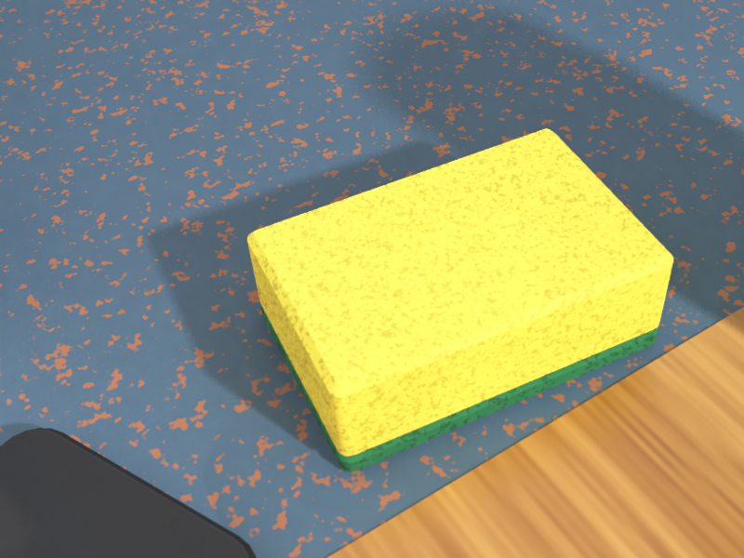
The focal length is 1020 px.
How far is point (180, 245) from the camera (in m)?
0.31
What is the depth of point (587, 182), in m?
0.27
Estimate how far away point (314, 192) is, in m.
0.32
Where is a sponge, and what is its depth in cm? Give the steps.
Pixel: (456, 294)
Opposite edges: (285, 359), (631, 213)
Apparent span = sqrt((631 - 285)^2 + (359 - 213)^2) = 376 px
Physical span: about 9.6 cm
Depth = focal length * physical span / apparent span = 1020 * 9.6 / 376 = 26.0 cm
